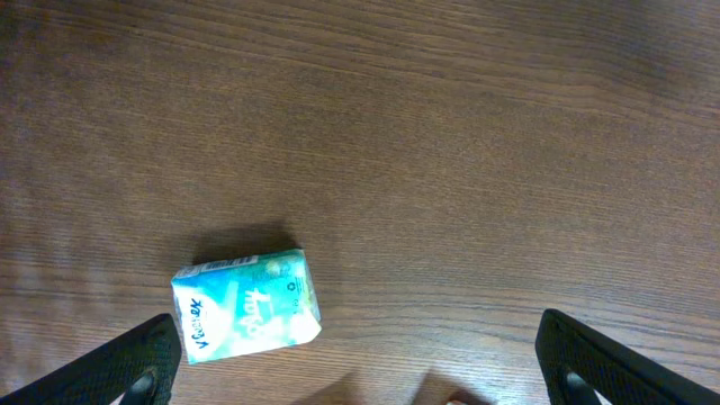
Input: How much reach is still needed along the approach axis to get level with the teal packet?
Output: Approximately 0.086 m
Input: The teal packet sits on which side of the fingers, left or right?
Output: Left
